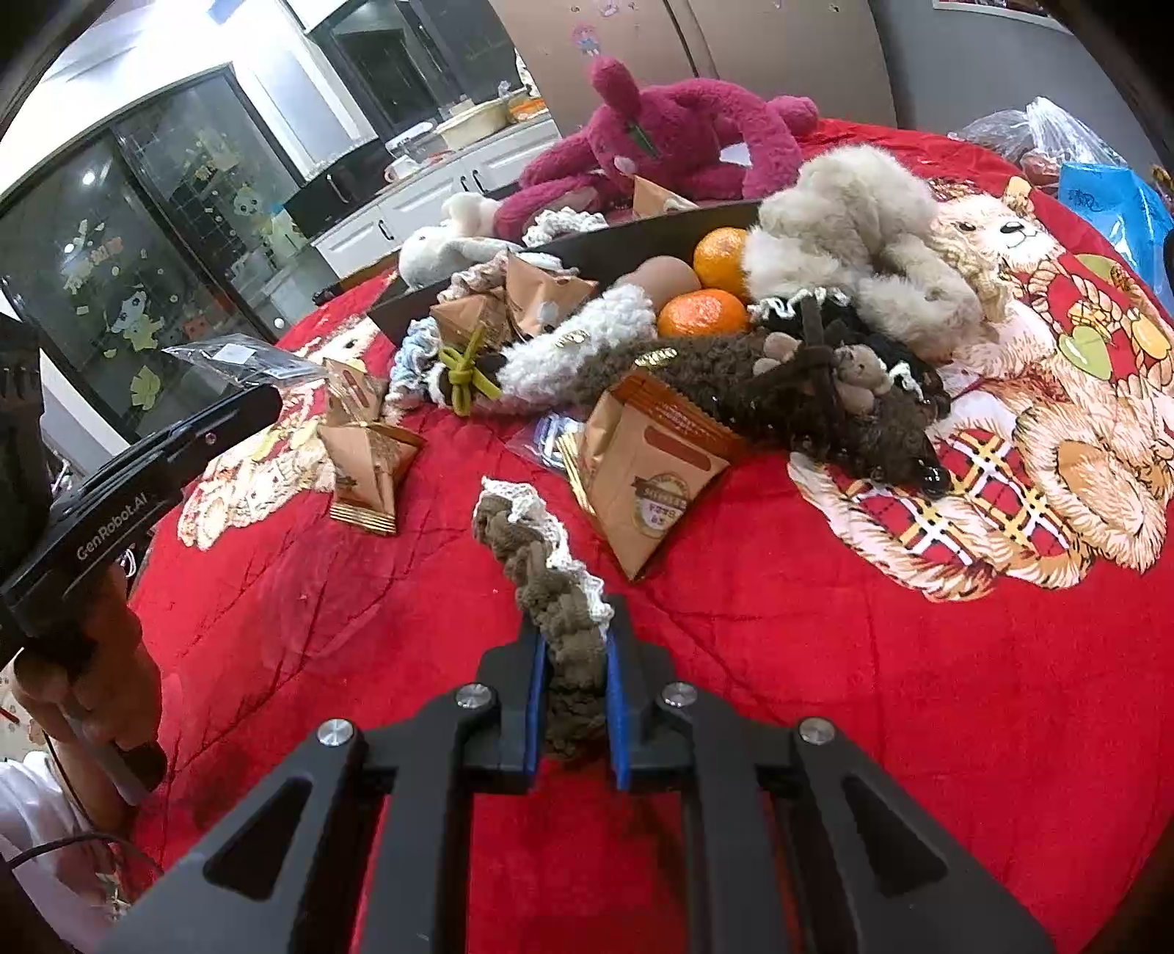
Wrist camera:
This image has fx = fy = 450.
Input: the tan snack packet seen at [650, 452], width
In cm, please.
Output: 3.9 cm
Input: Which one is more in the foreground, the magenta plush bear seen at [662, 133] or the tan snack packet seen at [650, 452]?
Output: I'd say the tan snack packet.
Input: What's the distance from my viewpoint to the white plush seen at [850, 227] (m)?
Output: 0.114 m or so.
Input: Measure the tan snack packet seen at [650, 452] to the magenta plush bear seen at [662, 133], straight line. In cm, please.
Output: Looks like 25.4 cm.
